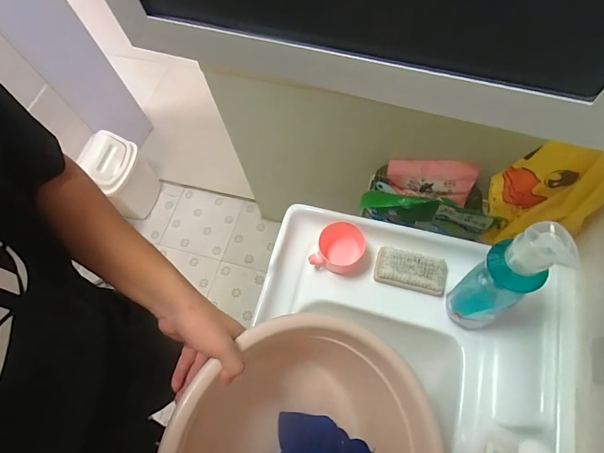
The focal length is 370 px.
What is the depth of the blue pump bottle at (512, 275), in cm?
49.9
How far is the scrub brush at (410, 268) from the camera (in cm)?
64.1
